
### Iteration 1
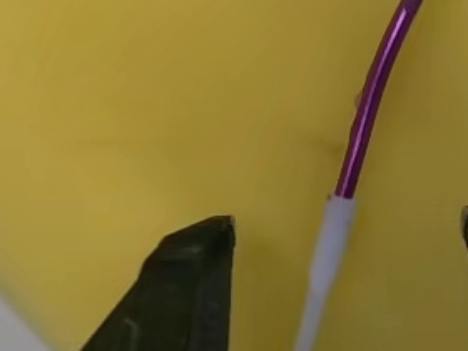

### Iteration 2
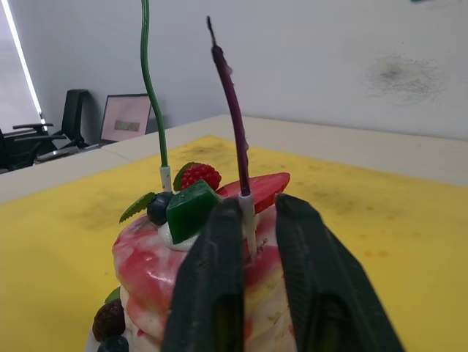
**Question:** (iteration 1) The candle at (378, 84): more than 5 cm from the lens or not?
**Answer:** Yes


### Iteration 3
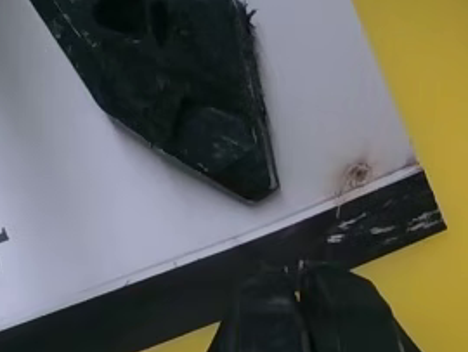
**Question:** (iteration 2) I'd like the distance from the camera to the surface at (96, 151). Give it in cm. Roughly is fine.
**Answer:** Maybe 58 cm.


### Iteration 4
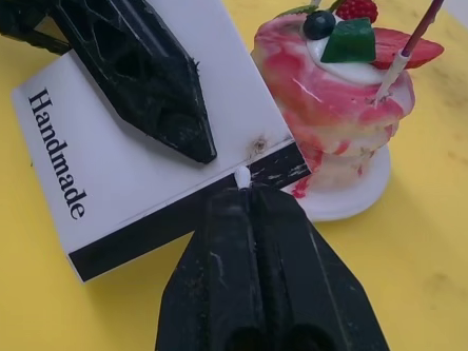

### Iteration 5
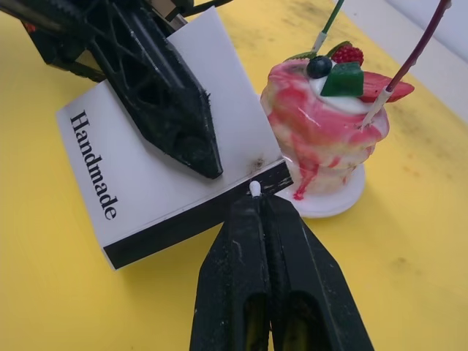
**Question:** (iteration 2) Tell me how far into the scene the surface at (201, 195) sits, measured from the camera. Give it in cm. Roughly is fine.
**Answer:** It's 11 cm away.

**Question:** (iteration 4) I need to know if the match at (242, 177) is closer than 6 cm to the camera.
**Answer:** No

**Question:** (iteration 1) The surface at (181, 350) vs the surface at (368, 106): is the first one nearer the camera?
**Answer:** Yes

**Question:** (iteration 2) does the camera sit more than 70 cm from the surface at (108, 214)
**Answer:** No

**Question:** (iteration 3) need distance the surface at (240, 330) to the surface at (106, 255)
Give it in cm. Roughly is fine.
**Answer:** Roughly 4 cm.

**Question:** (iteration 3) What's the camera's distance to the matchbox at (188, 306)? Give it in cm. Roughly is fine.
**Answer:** Looks like 11 cm.

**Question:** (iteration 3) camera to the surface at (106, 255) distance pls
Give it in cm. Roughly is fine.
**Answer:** That's 11 cm.

